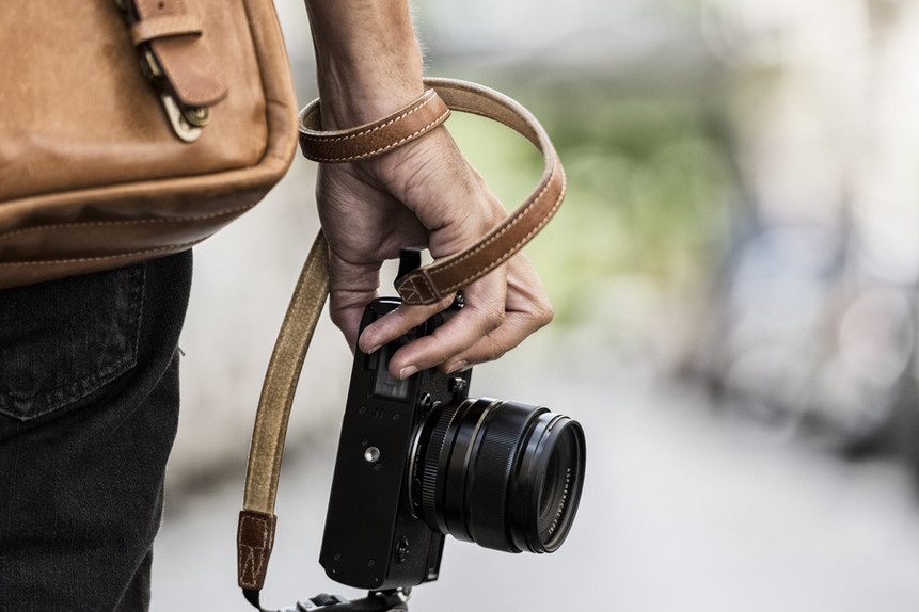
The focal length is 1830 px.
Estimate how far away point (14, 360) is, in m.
0.70
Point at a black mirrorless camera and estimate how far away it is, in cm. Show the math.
Location: (441, 470)
Edge pixels: (333, 480), (584, 460)
Apparent size = sqrt((584 - 333)**2 + (480 - 460)**2) = 252 px
Actual size ~ 11.9 cm
Depth = focal length * actual size / apparent size = 1830 * 11.9 / 252 = 86.4 cm
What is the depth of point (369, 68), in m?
0.77
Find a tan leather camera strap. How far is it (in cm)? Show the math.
Location: (416, 282)
Edge pixels: (240, 585), (490, 90)
Apparent size = sqrt((490 - 240)**2 + (585 - 90)**2) = 555 px
Actual size ~ 25.4 cm
Depth = focal length * actual size / apparent size = 1830 * 25.4 / 555 = 83.8 cm
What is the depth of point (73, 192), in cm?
66.1
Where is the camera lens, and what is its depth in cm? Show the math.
Location: (500, 473)
Edge pixels: (415, 457), (581, 488)
Apparent size = sqrt((581 - 415)**2 + (488 - 457)**2) = 169 px
Actual size ~ 7.8 cm
Depth = focal length * actual size / apparent size = 1830 * 7.8 / 169 = 84.5 cm
